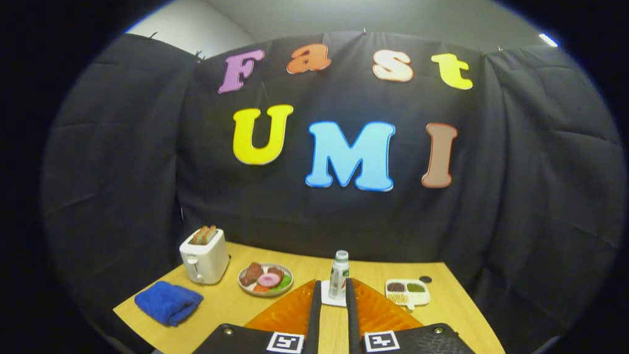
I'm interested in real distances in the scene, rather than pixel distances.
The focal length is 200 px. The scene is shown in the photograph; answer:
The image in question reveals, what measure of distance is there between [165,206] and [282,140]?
0.857 meters

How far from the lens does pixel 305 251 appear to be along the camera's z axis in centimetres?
84.5

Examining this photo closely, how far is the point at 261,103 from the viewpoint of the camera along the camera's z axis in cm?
83.4

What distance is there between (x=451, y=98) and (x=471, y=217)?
22.45 inches

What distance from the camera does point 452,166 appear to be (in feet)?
2.189

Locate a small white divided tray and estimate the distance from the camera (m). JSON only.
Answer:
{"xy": [407, 292], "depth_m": 0.544}

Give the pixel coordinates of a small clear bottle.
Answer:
(339, 273)

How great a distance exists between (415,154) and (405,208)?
24.3 centimetres

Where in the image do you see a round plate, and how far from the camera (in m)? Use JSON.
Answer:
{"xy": [265, 279], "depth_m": 0.603}

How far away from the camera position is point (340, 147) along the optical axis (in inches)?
29.95

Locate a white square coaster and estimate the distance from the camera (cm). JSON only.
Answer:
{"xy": [327, 298], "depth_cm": 52.7}

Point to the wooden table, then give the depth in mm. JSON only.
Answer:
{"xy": [226, 308], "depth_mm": 458}

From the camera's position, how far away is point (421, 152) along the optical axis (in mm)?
684

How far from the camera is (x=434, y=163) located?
67.5cm

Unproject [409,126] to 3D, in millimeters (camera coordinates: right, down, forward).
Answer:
(351, -231, 686)

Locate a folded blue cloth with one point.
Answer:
[168,302]

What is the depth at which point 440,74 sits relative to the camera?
622 millimetres

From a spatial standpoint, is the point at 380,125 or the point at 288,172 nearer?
the point at 380,125

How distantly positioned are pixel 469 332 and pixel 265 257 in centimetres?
89.5

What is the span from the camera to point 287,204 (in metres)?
0.839

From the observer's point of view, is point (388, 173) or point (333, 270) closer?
point (333, 270)

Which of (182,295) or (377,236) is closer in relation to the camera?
(182,295)

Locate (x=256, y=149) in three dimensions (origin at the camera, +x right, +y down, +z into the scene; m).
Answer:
(-0.256, -0.141, 0.859)
